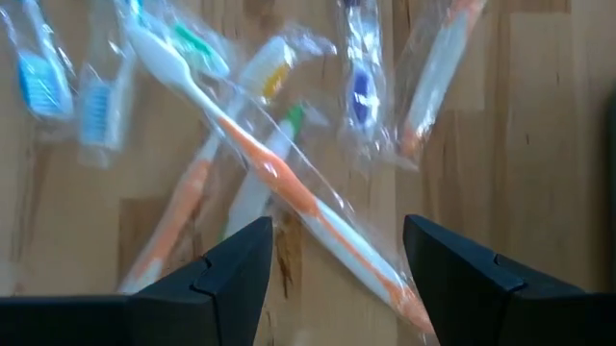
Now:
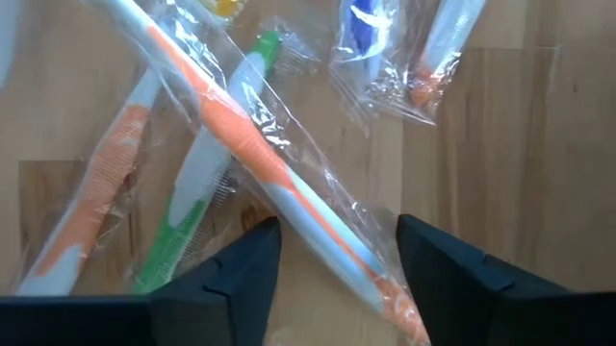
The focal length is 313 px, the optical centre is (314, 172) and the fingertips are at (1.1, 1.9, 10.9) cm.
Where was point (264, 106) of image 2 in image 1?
[292, 159]
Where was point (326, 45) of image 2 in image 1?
[336, 115]
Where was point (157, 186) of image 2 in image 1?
[214, 217]
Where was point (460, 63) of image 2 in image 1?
[436, 123]
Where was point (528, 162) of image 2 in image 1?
[495, 195]
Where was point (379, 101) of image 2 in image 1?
[376, 154]
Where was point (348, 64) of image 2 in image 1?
[351, 130]
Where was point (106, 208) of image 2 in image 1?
[180, 232]
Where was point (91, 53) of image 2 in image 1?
[174, 124]
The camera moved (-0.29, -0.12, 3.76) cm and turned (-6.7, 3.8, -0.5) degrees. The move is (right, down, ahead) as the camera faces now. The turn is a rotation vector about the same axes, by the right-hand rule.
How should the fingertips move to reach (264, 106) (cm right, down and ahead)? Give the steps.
Same point in image 1: (292, 159)
Lens distortion: small, but the point shifts too little to triangulate reliably
Estimated depth: about 10.0 cm
Right of the camera = (x - centre x) * depth / focal length = (264 - 314) * 10.0 / 313 = -1.6 cm
Down from the camera = (y - centre y) * depth / focal length = (106 - 172) * 10.0 / 313 = -2.1 cm
From the fingertips = (right, down, depth) - fingertips = (-1.6, -2.1, 10.0) - (1.1, 1.9, 10.9) = (-2.7, -4.0, -0.9) cm
Would closing now pinch that exact spot? no
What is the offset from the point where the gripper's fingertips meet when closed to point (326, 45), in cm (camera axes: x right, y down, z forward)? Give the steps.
Same point in image 1: (336, 115)
Lens distortion: small
With the camera's turn undone = (336, 115) rotated by (6.7, -3.8, 0.5) degrees = (316, 76)
Disparity in y = 76 - 45 = 31 px
Pixels from centre = 76 - 172 = -96 px
Depth = (focal length * move down - pixels from centre * move ahead) / disparity = (313 * (-0.12) - (-96) * 3.76) / 31 = (-37.56 - (-360.96)) / 31 = 323.4 / 31 = 10.4 cm
Right of the camera = (x - centre x) * depth / focal length = (326 - 314) * 10.4 / 313 = 0.4 cm
Down from the camera = (y - centre y) * depth / focal length = (45 - 172) * 10.4 / 313 = -4.2 cm
From the fingertips = (right, down, depth) - fingertips = (0.4, -4.2, 10.4) - (1.1, 1.9, 10.9) = (-0.7, -6.1, -0.5) cm
Would closing now pinch that exact spot? no
